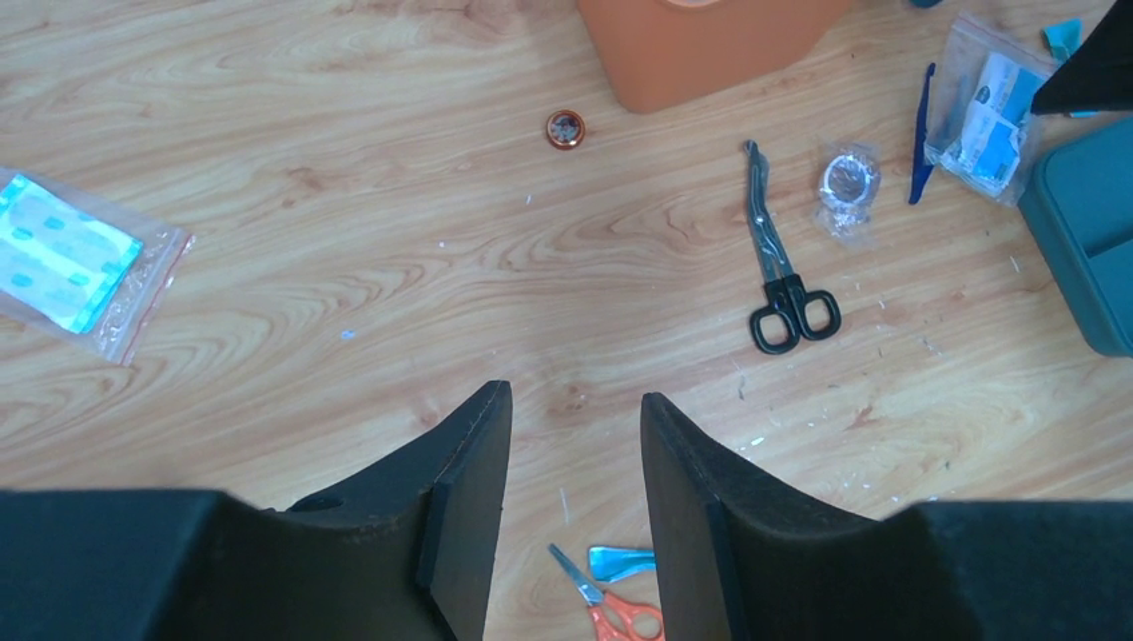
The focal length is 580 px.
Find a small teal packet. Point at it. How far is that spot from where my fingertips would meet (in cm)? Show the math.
Where the fingertips would meet: pixel (573, 398), depth ≈ 14.9 cm
Small teal packet: pixel (68, 257), depth ≈ 35.4 cm
Ahead = object depth - fingertip depth = 35.4 - 14.9 = 20.5 cm
Right of the fingertips ≈ -31.5 cm
Down from the fingertips ≈ -6.2 cm
Total distance = √(ahead² + right² + down²) = √(20.5² + (-31.5)² + (-6.2)²) = 38.1 cm
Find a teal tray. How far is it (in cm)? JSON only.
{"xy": [1076, 203], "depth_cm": 41.0}
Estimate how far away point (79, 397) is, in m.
0.350
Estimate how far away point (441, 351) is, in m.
0.369
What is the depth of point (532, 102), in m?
0.392
